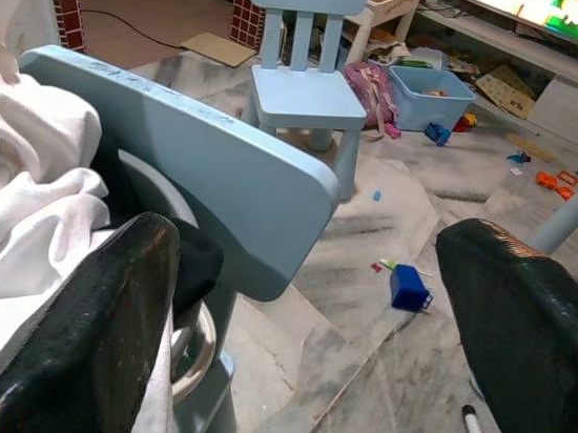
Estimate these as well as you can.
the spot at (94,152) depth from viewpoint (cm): 39.2
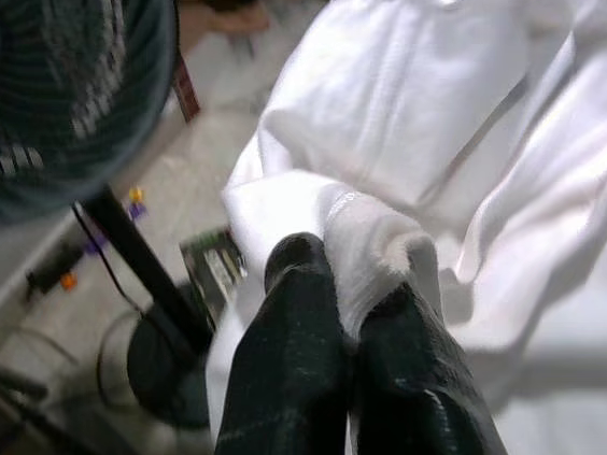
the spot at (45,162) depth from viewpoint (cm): 32.1
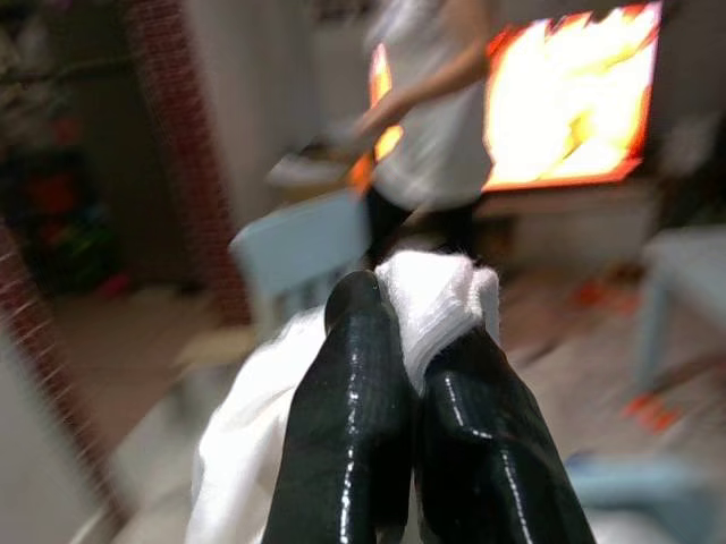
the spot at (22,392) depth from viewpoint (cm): 88.8
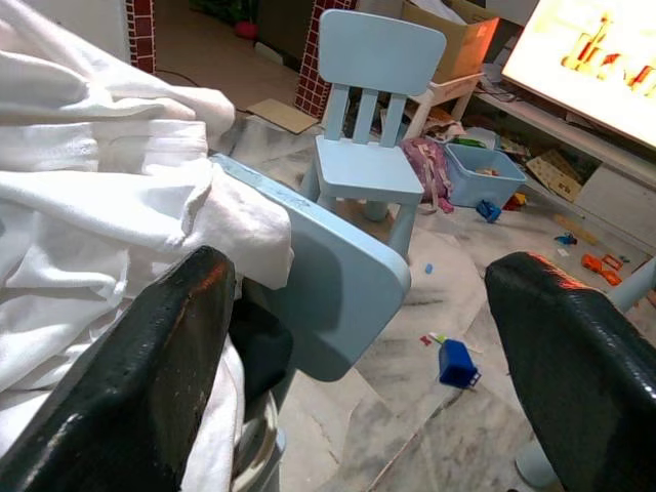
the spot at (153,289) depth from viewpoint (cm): 7.4
